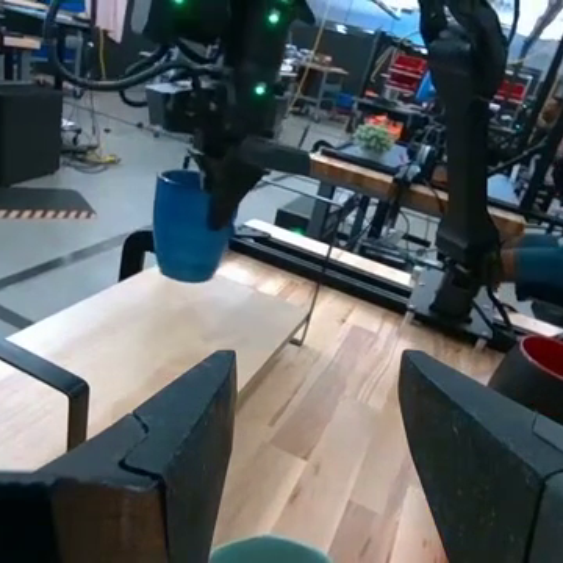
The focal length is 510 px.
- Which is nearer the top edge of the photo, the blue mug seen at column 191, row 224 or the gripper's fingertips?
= the blue mug seen at column 191, row 224
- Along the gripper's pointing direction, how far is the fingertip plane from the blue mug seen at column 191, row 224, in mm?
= 395
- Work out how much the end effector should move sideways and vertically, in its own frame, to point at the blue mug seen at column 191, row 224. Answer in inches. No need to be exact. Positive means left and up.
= (4, -2)
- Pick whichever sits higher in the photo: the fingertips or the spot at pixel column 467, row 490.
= the fingertips
